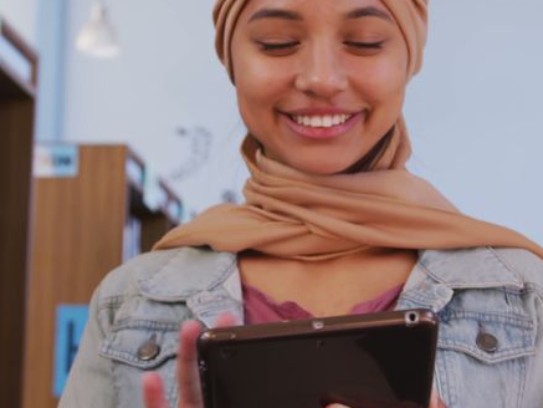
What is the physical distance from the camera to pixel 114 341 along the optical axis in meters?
1.28

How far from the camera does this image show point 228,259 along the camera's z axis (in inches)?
52.1

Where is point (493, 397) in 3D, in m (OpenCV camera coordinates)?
(0.21, 0.18, 1.21)

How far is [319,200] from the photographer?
129 cm

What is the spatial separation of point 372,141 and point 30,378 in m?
3.78

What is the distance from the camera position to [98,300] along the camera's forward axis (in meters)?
1.35

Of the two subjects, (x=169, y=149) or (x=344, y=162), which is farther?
(x=169, y=149)

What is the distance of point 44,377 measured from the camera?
15.9ft

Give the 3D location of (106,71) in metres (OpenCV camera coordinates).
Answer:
(-1.17, -0.94, 9.00)

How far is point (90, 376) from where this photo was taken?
1279 mm

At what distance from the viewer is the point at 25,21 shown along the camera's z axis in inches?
356

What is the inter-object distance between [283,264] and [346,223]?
94 mm

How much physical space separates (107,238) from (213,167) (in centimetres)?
387

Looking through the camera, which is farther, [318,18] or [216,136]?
[216,136]

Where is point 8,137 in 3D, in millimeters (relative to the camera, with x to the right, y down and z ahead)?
(-811, -205, 3928)

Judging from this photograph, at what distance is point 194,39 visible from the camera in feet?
29.7

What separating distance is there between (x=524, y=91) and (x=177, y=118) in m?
2.43

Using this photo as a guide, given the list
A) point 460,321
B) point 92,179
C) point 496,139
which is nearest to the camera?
point 460,321

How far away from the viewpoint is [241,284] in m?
1.33

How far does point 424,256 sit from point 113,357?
1.08 ft

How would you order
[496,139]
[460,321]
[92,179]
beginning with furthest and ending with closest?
1. [496,139]
2. [92,179]
3. [460,321]

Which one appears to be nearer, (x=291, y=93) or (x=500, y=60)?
(x=291, y=93)

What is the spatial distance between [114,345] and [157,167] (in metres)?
7.58
